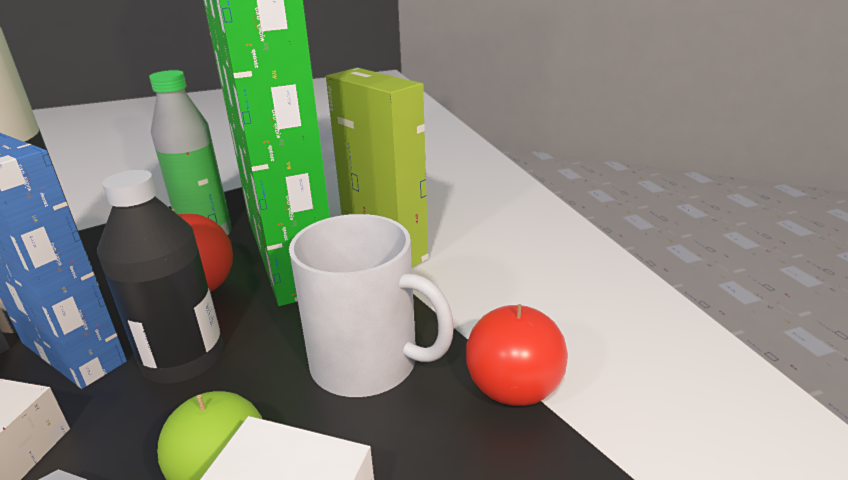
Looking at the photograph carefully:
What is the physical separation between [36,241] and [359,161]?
0.257 metres

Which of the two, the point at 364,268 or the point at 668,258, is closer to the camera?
the point at 364,268

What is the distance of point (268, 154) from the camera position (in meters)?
0.440

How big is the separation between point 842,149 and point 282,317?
9.349 ft

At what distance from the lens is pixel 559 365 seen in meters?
0.371

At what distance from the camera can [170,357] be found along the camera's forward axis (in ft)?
1.363

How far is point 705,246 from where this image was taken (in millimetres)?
2211

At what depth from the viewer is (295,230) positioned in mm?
478

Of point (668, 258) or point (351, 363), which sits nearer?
point (351, 363)

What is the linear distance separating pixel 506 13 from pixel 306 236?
2714mm

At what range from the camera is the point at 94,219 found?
0.668 meters

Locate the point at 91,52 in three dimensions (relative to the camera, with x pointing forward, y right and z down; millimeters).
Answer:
(1052, -610, -344)

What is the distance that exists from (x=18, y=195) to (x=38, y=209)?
15mm

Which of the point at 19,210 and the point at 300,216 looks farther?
the point at 300,216

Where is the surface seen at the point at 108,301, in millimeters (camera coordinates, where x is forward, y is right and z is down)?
(520, -287, 56)

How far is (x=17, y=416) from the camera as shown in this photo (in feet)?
1.148

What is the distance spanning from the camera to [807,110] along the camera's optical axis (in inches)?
98.33
